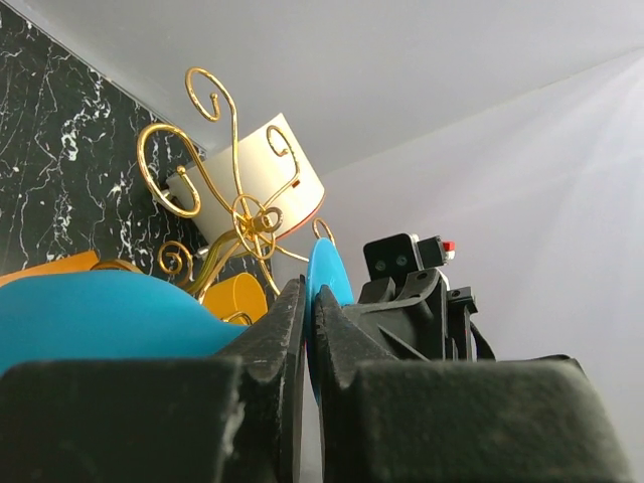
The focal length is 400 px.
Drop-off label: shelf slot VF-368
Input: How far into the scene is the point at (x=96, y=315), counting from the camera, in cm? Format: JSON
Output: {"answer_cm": 15}
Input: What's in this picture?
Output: A wrist-camera view of a gripper with blue fingertips near a gold scrollwork rack, with white and orange items around it.
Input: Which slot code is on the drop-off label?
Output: The slot code is VF-368.
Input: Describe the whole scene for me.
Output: A gold metal rack with curled arms stands by a black marble-patterned surface, with a white cylindrical object and some orange items around it. Blue-tipped black gripper parts fill the foreground, and plain pale grey surfaces take up the right side.
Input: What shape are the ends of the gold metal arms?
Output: They curl into spiral scrolls.
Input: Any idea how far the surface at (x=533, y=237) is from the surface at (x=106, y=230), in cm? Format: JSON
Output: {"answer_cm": 76}
